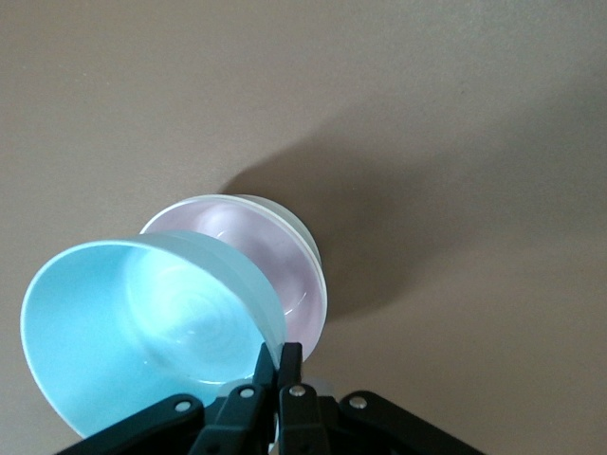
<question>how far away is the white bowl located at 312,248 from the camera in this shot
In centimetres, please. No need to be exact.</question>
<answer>24</answer>
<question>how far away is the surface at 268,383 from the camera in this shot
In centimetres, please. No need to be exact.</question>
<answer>13</answer>
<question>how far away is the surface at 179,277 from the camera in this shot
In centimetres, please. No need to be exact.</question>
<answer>19</answer>
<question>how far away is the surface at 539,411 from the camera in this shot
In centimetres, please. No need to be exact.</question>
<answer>25</answer>
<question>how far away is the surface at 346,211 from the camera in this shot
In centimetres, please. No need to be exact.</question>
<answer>23</answer>
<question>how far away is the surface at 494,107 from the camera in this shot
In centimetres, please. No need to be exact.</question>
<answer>20</answer>
